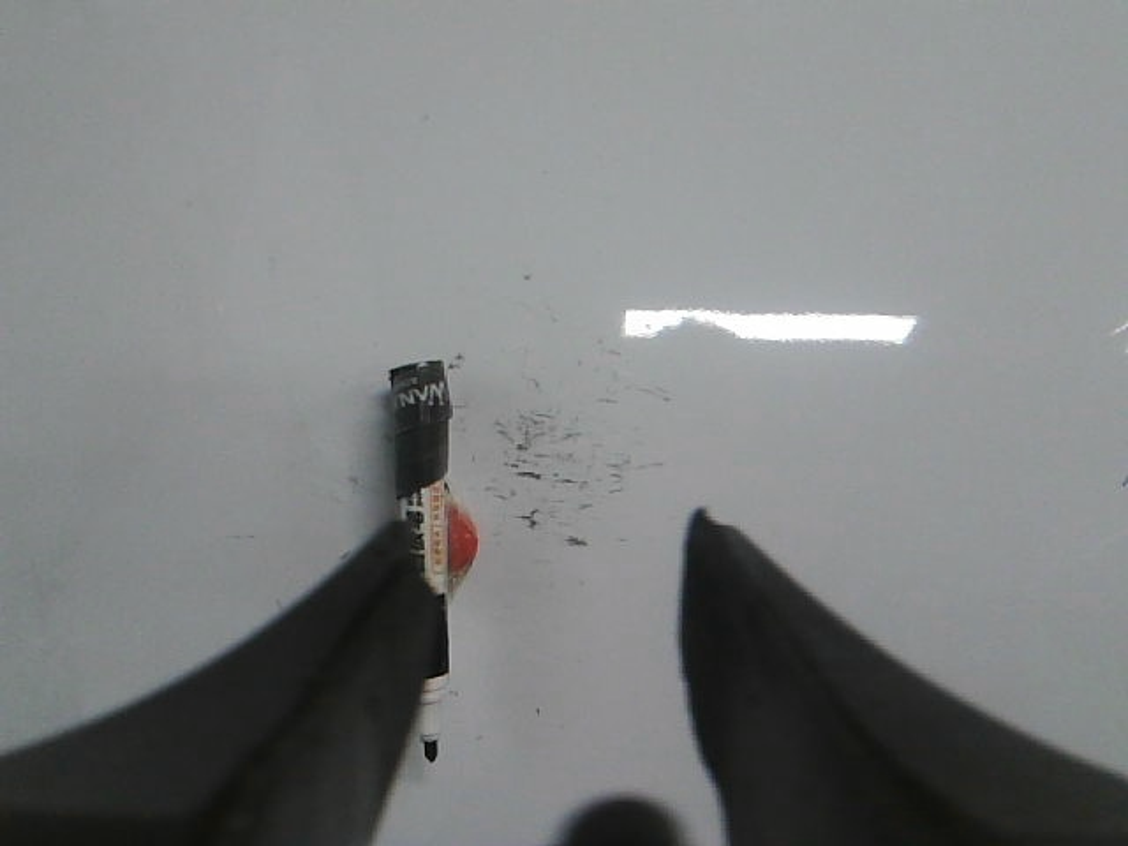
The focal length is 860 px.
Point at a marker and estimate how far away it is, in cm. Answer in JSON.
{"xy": [420, 395], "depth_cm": 29.4}
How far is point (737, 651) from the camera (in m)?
0.099
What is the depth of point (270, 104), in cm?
32.0
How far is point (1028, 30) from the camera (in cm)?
32.5
